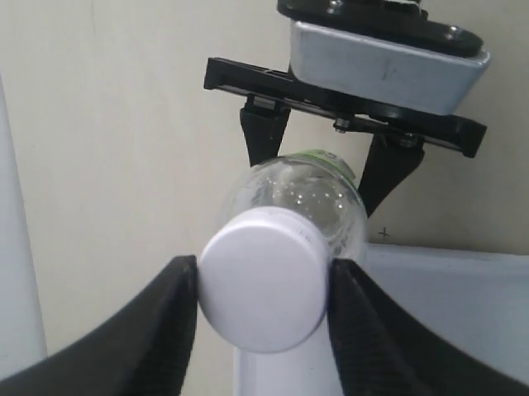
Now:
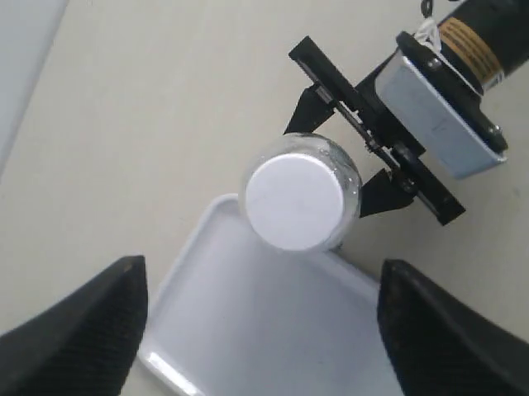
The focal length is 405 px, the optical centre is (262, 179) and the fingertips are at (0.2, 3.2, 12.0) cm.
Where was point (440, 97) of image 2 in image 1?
[366, 39]
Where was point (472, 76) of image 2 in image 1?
out of view
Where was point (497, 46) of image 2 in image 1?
out of view
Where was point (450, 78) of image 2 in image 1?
[367, 8]
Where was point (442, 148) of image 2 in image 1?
[409, 92]
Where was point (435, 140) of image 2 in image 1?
[395, 88]
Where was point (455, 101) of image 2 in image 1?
[385, 33]
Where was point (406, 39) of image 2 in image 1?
[285, 2]
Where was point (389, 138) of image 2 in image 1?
[353, 106]
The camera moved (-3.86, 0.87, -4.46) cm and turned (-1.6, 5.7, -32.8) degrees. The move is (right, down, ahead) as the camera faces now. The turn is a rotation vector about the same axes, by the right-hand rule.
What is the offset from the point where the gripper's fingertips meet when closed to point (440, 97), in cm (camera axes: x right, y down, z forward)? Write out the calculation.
Same point in image 1: (366, 39)
Lens distortion: small
Corrected for the turn = (366, 39) rotated by (1.6, -5.7, 32.8) degrees = (387, 97)
Parallax in x = 387 - 440 = -53 px
Pixels from centre = 387 - 262 = 125 px
Depth = (focal length * move right - pixels from centre * move ahead) / parallax = (405 * (-3.86) - 125 * (-4.46)) / (-53) = (-1563.3 - (-557.5)) / (-53) = -1005.8 / (-53) = 19.0 cm
Right of the camera = (x - centre x) * depth / focal length = (440 - 262) * 19.0 / 405 = 8.4 cm
Down from the camera = (y - centre y) * depth / focal length = (97 - 179) * 19.0 / 405 = -3.8 cm
From the fingertips = (right, down, depth) - fingertips = (8.4, -3.8, 19.0) - (0.2, 3.2, 12.0) = (8.2, -7.0, 7.0) cm
Between the fingers? no
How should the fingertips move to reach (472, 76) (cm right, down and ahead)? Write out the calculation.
Same point in image 1: out of view, so can't triangulate
Depth by eye ≈ 24.3 cm
Right of the camera ≈ 12.4 cm
Down from the camera ≈ -6.1 cm
From the fingertips = (right, down, depth) - fingertips = (12.4, -6.1, 24.3) - (0.2, 3.2, 12.0) = (12.2, -9.3, 12.3) cm
Between the fingers? no
